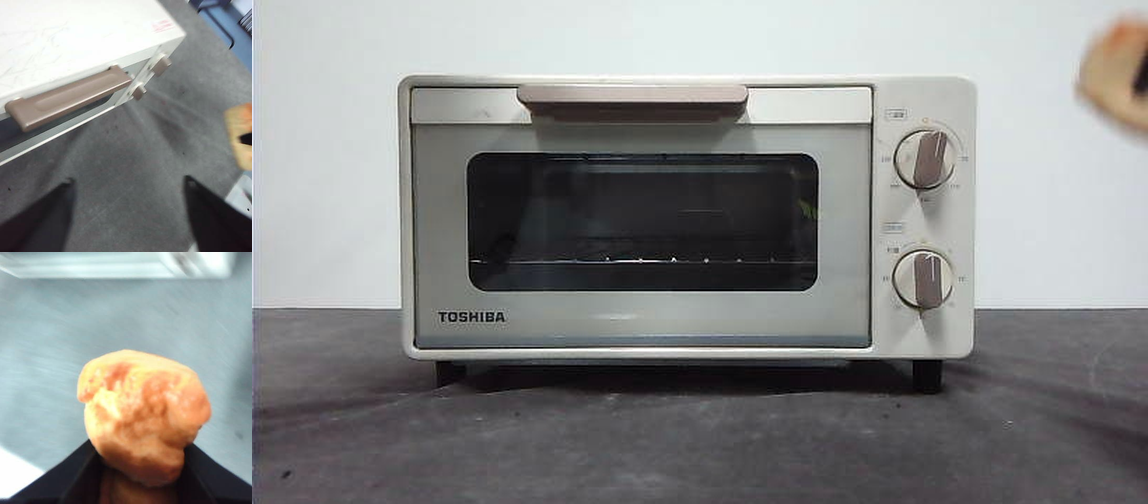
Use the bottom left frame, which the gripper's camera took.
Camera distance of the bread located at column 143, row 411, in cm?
About 8.1 cm

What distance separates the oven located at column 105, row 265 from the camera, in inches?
About 12.3 in

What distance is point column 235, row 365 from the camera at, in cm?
About 25.3 cm

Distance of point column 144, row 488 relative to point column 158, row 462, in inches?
About 0.6 in

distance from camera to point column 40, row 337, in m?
About 0.409 m

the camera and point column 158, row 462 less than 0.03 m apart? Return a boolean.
False

